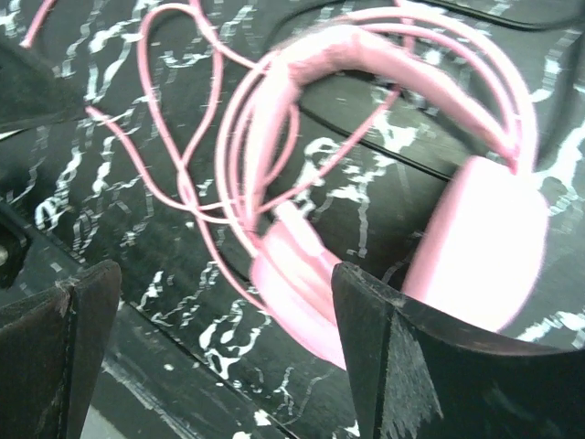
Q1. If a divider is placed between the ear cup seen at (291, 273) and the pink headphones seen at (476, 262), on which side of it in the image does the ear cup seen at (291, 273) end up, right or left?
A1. left

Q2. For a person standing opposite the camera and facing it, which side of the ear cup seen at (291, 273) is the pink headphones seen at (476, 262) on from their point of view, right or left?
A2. left

